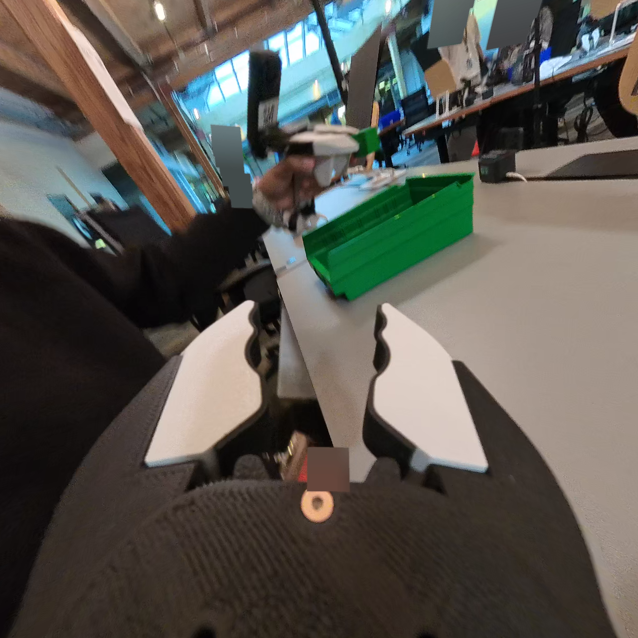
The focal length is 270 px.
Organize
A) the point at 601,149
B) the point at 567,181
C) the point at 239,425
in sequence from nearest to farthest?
the point at 239,425 → the point at 567,181 → the point at 601,149

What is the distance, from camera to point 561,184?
1.629 ft

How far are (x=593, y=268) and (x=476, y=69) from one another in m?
2.76

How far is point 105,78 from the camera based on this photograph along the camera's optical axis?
1422 millimetres

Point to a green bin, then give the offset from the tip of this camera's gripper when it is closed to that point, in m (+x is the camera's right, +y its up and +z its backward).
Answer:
(390, 231), offset (0.118, 0.138, -0.297)

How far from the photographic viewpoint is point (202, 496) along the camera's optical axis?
0.05m

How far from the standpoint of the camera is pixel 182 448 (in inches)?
2.50

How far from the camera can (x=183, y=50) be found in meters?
4.60

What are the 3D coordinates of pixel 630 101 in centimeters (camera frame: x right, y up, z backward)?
(33.8, 23.7, -29.1)

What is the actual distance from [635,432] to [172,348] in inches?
117.50

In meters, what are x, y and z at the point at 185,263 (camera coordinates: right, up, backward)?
(-0.224, 0.094, -0.450)

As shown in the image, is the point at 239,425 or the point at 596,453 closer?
the point at 239,425

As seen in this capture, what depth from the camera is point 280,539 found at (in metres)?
0.05

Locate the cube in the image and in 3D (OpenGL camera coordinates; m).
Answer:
(368, 140), at (0.059, 0.216, -0.323)

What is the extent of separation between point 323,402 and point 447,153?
353.2 cm

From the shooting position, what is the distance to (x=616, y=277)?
0.29m

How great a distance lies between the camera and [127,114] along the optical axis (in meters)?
1.48

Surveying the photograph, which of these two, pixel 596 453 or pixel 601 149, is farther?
pixel 601 149

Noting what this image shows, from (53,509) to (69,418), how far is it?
63mm
